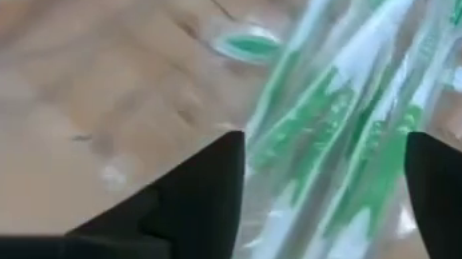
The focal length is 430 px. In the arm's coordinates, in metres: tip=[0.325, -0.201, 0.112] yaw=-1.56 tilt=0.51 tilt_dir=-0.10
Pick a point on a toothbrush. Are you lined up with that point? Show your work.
Toothbrush: pixel (333, 92)
Going straight down, the gripper lands at: (297, 144)
Error right in the picture ≈ 0.015 m
Error up in the picture ≈ 0.022 m
Picture right, in the arm's axes = (cos(yaw), sin(yaw)) = (cos(-1.56), sin(-1.56)) = (0.011, -1.000)
Picture up, in the arm's axes = (-sin(yaw), cos(yaw)) = (1.000, 0.011)
Move = error right · picture right + error up · picture up = 0.015 · (0.011, -1.000) + 0.022 · (1.000, 0.011) = (0.022, -0.015) m
Goal = tip + move = (0.325, -0.201) + (0.022, -0.015) = (0.347, -0.216) m
Distance to move = √(0.022² + (-0.015)²) = 0.027 m
Lined up (within 0.02 m)? 0.027 ≥ 0.02, so no
